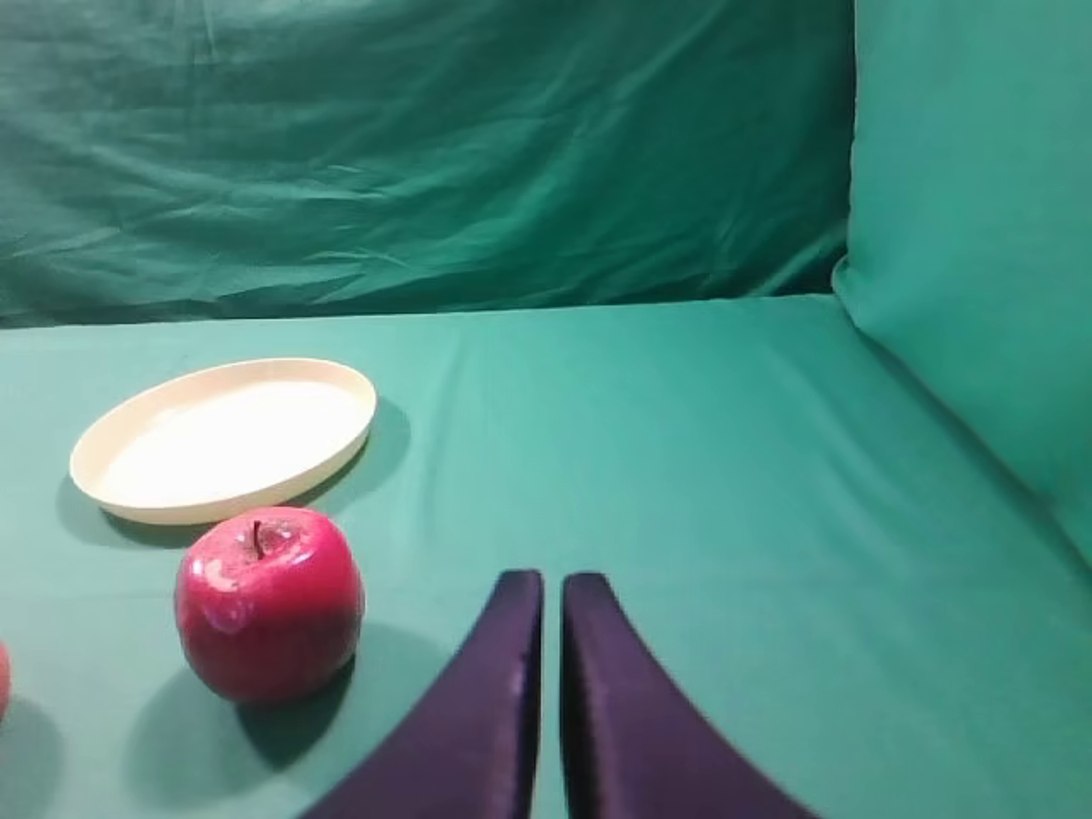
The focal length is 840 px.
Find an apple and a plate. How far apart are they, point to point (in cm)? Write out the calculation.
Apple: pixel (268, 603), depth ~ 32.8 cm
Plate: pixel (222, 437), depth ~ 56.7 cm
Offset across the image ~ 12.1 cm
Depth offset = 56.7 - 32.8 = 23.9 cm
Straight-line distance = sqrt(offset across the image**2 + depth offset**2) = sqrt(12.1**2 + 23.9**2) = 26.8 cm
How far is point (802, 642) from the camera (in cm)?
37.3
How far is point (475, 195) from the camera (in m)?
0.726
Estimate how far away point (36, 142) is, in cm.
73.5
